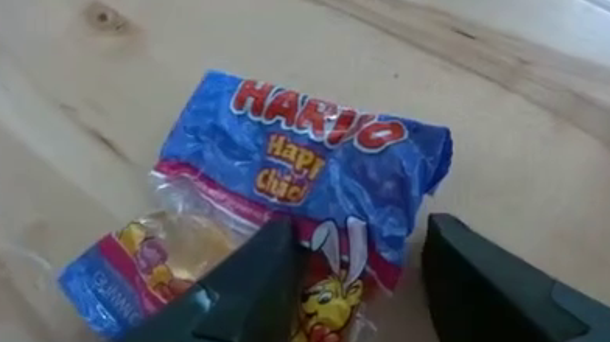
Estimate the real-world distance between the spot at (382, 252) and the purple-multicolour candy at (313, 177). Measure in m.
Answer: 0.021 m
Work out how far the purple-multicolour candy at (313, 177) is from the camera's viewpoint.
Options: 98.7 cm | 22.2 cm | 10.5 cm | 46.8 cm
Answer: 10.5 cm
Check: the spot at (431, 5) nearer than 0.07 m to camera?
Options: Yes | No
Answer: No
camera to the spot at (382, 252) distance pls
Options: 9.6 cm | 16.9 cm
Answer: 9.6 cm
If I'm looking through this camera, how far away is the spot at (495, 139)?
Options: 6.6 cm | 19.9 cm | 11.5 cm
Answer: 11.5 cm
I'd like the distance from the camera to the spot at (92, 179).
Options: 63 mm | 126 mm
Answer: 126 mm
